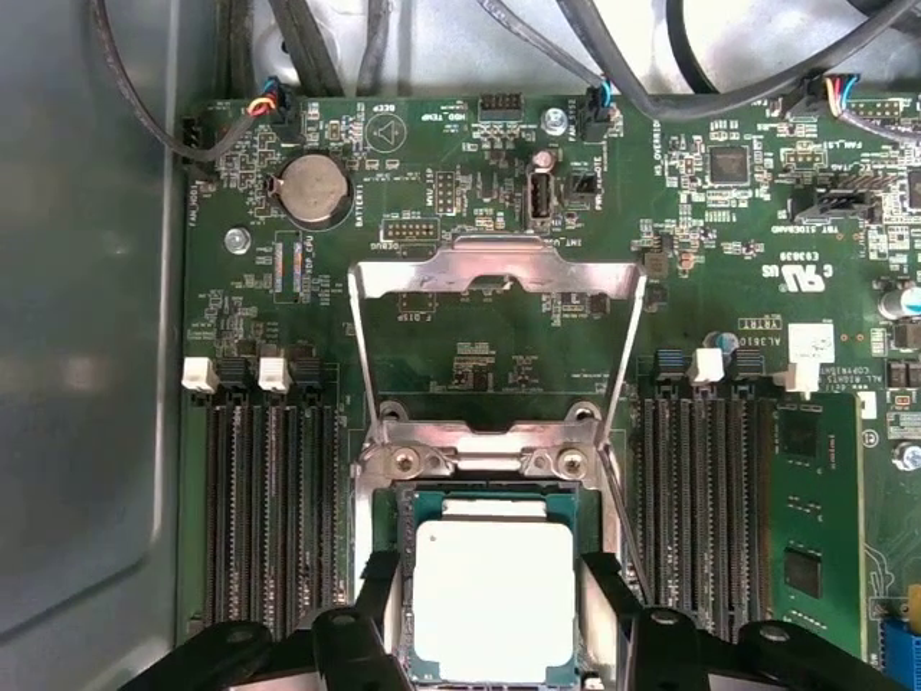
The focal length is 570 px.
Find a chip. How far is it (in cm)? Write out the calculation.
Location: (727, 159)
Edge pixels: (710, 164), (747, 164)
Size in pixels = 747 − 710 = 37 px
Real size ≈ 1.1 cm
Depth = focal length × real size / size in pixels = 570 × 1.1 / 37 = 16.9 cm
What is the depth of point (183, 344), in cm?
16.8
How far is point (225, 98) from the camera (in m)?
0.186
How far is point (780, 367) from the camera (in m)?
0.164
